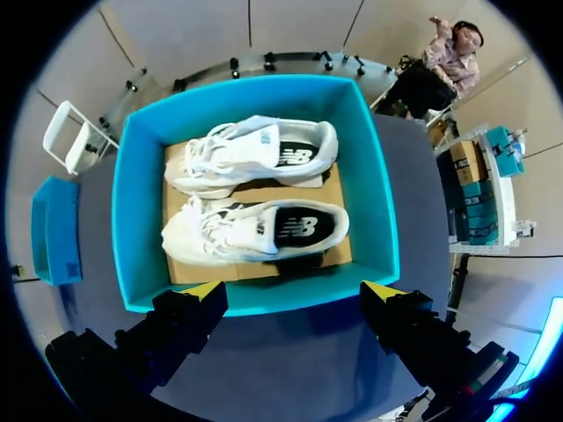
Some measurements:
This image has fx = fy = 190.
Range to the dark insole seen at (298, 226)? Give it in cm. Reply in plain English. Approximately 28.2 cm.
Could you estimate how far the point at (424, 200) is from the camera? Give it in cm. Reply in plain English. It's about 37.0 cm away.
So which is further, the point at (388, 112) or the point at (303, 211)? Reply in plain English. My answer is the point at (388, 112).
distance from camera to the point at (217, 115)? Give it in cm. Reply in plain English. Somewhere near 26.3 cm.
